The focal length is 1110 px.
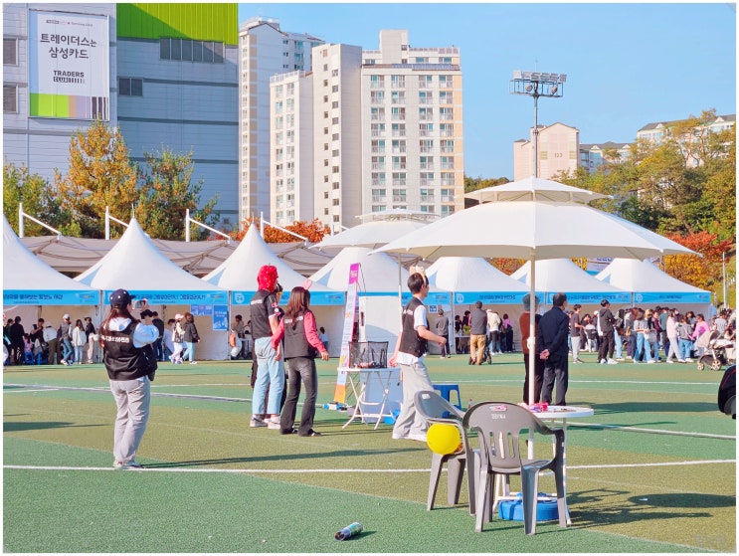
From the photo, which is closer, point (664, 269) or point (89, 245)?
point (89, 245)

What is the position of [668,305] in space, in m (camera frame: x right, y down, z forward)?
(12.31, 1.15, 45.53)

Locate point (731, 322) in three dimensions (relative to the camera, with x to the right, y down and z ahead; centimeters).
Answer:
(979, 121, 2994)

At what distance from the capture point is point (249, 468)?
10.4 meters

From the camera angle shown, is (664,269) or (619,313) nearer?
(619,313)

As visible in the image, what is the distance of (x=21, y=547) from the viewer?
6.89m

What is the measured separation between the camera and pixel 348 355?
591 inches

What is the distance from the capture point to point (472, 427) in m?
7.54

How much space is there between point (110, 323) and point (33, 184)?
5453 centimetres

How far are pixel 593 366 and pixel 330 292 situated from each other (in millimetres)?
9652

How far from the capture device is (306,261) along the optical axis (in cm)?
4484

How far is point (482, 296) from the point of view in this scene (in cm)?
4016

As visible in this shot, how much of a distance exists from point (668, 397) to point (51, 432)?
1073cm

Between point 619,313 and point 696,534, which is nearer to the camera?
point 696,534

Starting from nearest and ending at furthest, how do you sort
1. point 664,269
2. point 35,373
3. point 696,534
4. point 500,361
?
point 696,534 → point 35,373 → point 500,361 → point 664,269

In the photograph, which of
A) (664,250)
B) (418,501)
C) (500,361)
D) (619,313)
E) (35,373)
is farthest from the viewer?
(619,313)

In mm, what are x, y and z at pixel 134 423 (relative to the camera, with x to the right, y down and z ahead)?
(-2169, 1342, 10234)

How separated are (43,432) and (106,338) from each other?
4.26m

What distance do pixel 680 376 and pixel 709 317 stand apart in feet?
62.7

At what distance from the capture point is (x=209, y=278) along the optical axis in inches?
1442

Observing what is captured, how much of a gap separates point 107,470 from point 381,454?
2817 mm

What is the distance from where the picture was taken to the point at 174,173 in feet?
209

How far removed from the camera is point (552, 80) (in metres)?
72.1
